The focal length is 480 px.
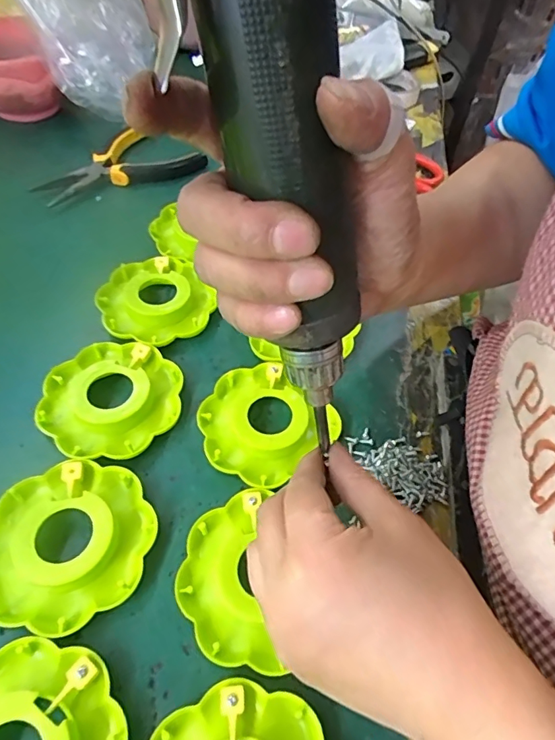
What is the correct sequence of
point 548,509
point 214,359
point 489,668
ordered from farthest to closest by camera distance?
1. point 214,359
2. point 548,509
3. point 489,668

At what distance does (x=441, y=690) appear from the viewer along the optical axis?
15.7 cm

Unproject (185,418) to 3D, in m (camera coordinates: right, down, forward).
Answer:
(-0.058, 0.030, 0.308)

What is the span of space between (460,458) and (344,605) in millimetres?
164

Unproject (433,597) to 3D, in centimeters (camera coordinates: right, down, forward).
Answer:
(5.4, 7.9, 16.7)

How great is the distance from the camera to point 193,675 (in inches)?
9.06

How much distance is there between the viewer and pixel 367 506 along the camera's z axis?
20.1 cm

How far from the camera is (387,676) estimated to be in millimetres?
163

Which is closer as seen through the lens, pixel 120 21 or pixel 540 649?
pixel 540 649

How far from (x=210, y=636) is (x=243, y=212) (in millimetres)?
198

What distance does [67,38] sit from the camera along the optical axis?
1.396ft

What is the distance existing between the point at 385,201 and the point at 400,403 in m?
0.181

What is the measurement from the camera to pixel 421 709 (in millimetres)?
160

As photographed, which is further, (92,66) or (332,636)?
(92,66)

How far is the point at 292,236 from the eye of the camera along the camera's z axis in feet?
0.477

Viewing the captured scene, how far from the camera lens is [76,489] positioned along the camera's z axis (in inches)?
10.62

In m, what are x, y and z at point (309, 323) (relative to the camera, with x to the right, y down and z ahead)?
(0.012, -0.017, 0.171)

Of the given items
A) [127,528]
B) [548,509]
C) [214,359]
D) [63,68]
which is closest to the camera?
[548,509]

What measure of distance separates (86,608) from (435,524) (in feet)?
0.621

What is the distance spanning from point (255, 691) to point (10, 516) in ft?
0.500

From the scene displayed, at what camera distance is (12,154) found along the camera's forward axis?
459 millimetres

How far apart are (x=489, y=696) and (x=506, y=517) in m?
0.072
